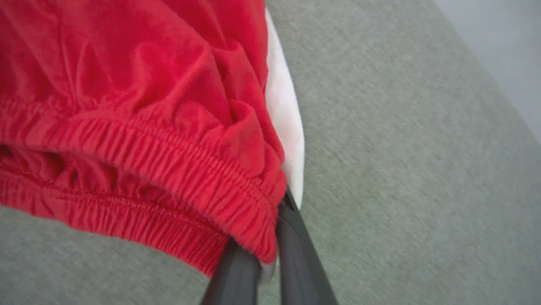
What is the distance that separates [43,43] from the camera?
91 millimetres

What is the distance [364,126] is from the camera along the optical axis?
0.137 m

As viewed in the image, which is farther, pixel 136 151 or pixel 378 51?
pixel 378 51

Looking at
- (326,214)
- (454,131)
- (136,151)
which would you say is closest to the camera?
(136,151)

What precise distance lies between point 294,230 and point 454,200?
15.9cm

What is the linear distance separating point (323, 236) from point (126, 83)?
13.2 cm

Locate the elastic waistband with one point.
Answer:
(177, 169)

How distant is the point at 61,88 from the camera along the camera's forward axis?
0.091 metres

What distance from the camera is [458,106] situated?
164mm

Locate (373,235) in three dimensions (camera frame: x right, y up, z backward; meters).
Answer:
(0.068, -0.055, -0.135)

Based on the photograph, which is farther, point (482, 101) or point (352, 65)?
point (482, 101)

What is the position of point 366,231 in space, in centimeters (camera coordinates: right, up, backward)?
(6.3, -5.2, -13.4)

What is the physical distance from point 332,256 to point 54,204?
147 mm

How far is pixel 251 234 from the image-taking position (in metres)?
0.068

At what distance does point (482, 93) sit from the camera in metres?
0.175

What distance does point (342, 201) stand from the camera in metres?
0.130

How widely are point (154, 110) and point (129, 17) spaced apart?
0.170ft

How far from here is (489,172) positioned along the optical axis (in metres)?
0.170
